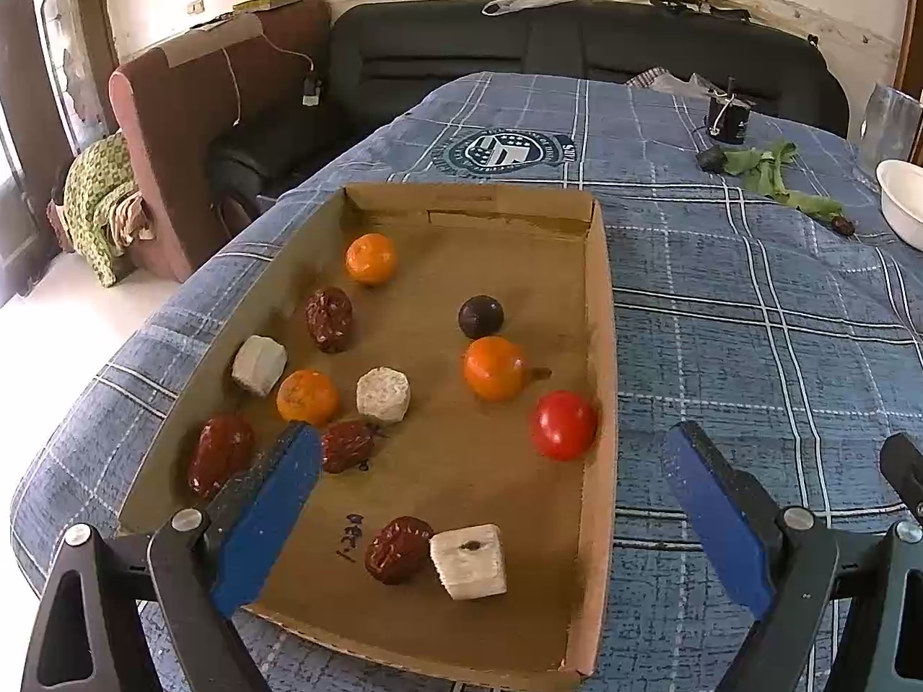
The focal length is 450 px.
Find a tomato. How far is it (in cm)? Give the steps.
Pixel: (565, 423)
Edge pixels: (564, 390), (564, 460)
Size in pixels = 460 - 390 = 70 px
True size ~ 3.2 cm
Distance = focal length * true size / size in pixels = 450 * 3.2 / 70 = 20.6 cm
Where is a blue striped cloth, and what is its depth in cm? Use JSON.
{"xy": [802, 342], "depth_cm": 25.6}
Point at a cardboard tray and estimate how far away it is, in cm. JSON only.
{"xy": [460, 462], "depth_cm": 20.1}
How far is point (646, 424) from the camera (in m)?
0.219
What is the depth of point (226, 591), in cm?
5.3
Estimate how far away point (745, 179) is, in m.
0.422
